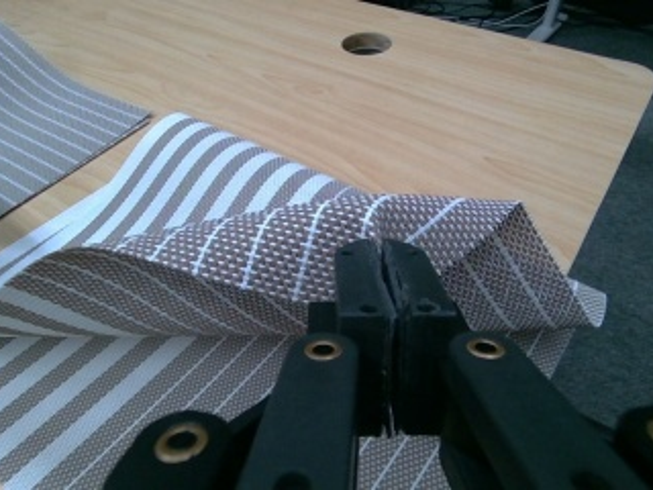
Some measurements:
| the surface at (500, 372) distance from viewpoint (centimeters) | 6 |
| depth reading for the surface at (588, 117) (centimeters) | 34 |
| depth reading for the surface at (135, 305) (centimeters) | 20 |
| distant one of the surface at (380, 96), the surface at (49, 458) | surface at (380, 96) |
